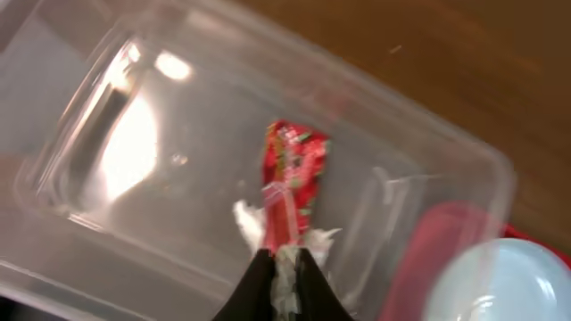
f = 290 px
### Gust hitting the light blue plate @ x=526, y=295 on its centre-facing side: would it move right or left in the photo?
right

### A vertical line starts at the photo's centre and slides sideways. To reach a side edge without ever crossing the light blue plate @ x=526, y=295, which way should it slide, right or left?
left

